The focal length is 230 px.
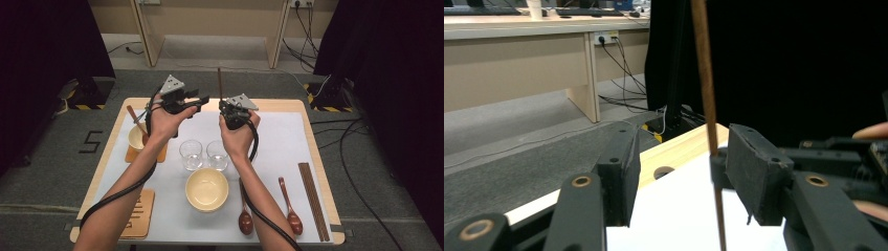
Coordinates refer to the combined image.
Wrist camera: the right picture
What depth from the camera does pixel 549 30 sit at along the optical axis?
4.076ft

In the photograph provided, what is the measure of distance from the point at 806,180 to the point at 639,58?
176.2 centimetres

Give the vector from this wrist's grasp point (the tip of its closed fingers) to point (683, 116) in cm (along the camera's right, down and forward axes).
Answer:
(13.2, -8.2, 168.6)

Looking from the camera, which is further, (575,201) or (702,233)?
(702,233)

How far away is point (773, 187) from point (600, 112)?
195.6 centimetres

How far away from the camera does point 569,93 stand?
2.064 m

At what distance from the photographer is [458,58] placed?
1081 millimetres

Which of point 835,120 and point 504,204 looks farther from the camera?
point 504,204

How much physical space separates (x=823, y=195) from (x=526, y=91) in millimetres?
1583

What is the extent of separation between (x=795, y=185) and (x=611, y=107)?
2029 millimetres

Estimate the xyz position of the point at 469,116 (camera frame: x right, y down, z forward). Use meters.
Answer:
(-1.509, -0.072, 1.735)

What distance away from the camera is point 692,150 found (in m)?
0.525

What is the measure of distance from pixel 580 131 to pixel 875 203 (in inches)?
68.25

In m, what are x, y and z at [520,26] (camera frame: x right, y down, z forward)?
(-0.747, -0.515, 1.164)

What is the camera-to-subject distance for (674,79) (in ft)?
4.971

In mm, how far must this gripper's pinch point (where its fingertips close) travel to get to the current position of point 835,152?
111

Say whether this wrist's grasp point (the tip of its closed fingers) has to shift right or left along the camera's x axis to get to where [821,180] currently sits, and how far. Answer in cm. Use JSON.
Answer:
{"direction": "right", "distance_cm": 4.0}

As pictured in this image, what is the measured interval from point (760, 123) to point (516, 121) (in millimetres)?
1735

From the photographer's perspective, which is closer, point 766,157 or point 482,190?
point 766,157

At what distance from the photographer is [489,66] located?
3.847 feet

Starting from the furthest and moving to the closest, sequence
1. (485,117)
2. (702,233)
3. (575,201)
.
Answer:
(485,117) → (702,233) → (575,201)

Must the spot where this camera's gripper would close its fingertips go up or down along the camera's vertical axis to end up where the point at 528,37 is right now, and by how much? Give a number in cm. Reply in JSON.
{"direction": "up", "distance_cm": 49.0}

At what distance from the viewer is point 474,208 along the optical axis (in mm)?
1079

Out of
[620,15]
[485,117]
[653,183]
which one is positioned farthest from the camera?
[485,117]

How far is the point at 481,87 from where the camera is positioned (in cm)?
119.5

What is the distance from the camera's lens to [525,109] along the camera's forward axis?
1.897 m

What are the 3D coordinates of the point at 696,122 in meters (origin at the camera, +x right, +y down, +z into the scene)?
(0.244, -0.024, 1.766)
